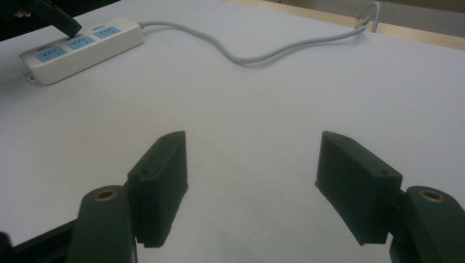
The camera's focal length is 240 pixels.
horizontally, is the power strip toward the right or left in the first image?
left

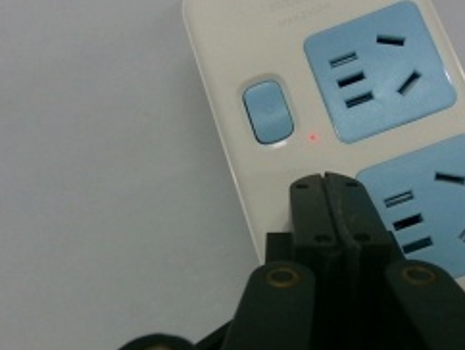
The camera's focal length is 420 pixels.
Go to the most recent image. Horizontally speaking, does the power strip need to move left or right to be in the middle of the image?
left

